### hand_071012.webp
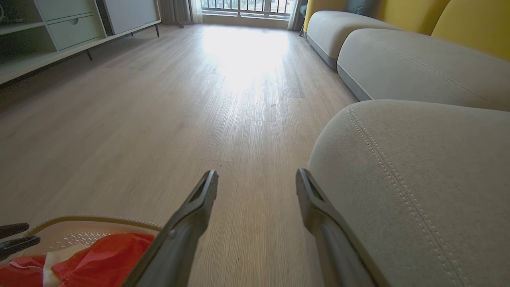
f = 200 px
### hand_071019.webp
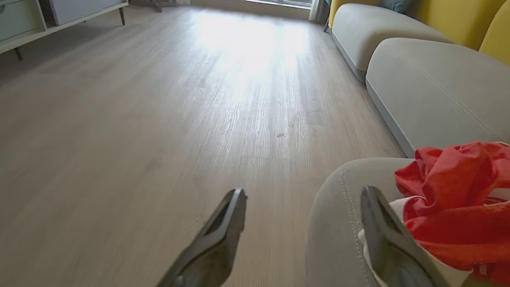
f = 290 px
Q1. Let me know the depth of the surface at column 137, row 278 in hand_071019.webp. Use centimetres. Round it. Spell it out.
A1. sixty-nine centimetres

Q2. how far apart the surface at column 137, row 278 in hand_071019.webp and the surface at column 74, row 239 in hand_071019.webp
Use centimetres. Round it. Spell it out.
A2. twenty-two centimetres

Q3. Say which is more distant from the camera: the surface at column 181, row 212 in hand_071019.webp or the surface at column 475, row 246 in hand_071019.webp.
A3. the surface at column 181, row 212 in hand_071019.webp

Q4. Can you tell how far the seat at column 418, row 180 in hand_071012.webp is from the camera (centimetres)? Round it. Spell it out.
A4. twenty-two centimetres

